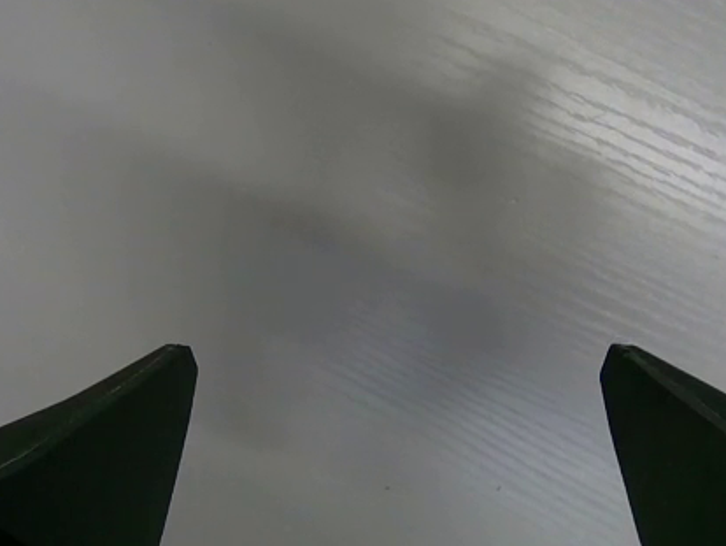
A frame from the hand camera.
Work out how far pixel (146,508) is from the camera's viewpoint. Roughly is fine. 13 centimetres
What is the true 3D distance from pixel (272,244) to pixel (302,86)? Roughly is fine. 5 centimetres
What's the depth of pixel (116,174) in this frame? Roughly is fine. 23 centimetres
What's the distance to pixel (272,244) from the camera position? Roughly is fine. 22 centimetres
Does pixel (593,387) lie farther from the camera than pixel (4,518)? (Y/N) Y
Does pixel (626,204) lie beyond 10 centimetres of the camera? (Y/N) Y
